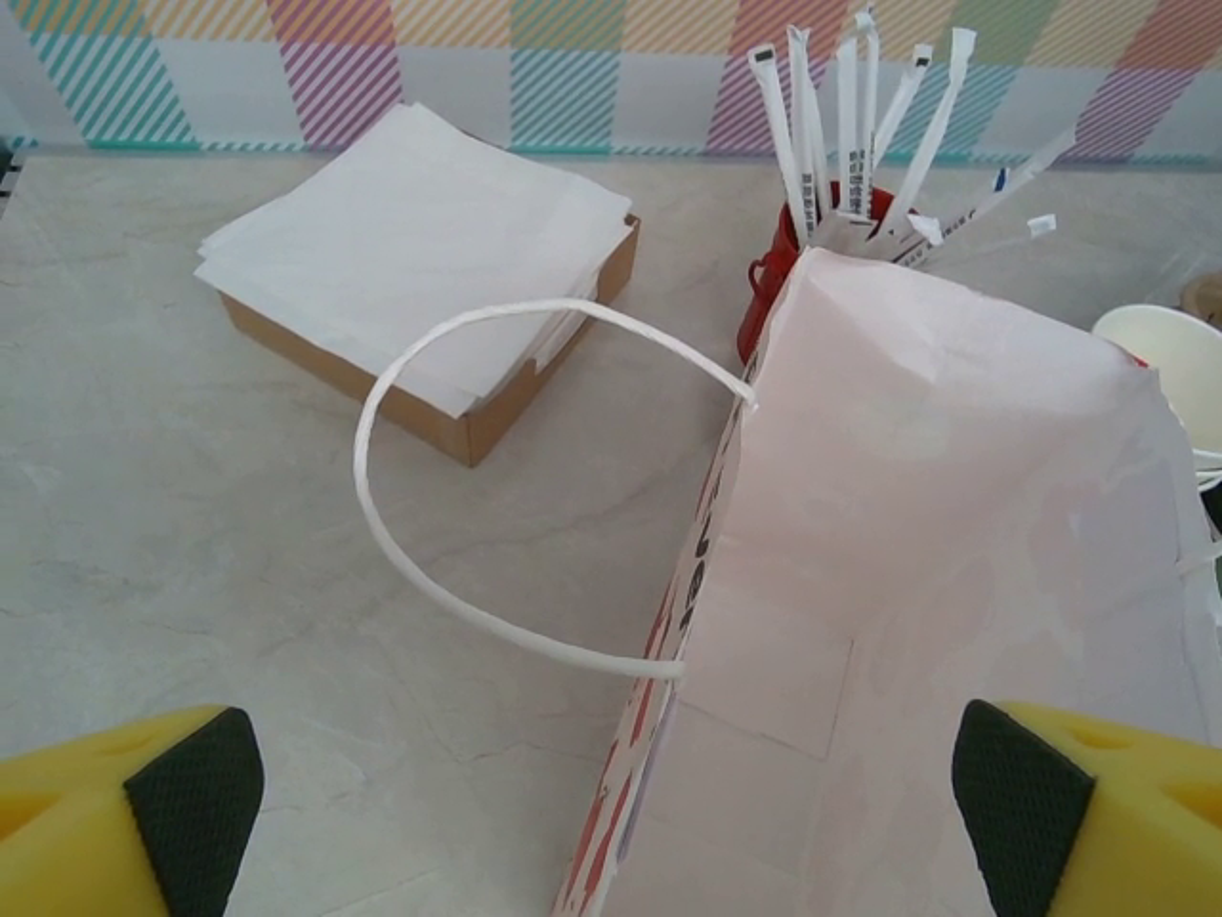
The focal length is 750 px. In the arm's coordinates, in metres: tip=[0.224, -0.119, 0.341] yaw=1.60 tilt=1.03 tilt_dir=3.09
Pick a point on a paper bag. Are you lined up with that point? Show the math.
Paper bag: pixel (948, 514)
Spot straight below the gripper: (521, 888)
Gap right in the image ~ 0.163 m
Gap up in the image ~ 0.124 m
Image right, in the arm's axes = (cos(yaw), sin(yaw)) = (cos(1.60), sin(1.60)) = (-0.029, 1.000)
Image up, in the arm's axes = (-sin(yaw), cos(yaw)) = (-1.000, -0.029)
Move = gap right * image right + gap up * image up = 0.163 * (-0.029, 1.000) + 0.124 * (-1.000, -0.029) = (-0.129, 0.159) m
Goal = tip + move = (0.224, -0.119) + (-0.129, 0.159) = (0.095, 0.040) m
Distance to move = sqrt((-0.129)**2 + 0.159**2) = 0.205 m
Lined up (within 0.02 m)? 0.205 >= 0.02, so no
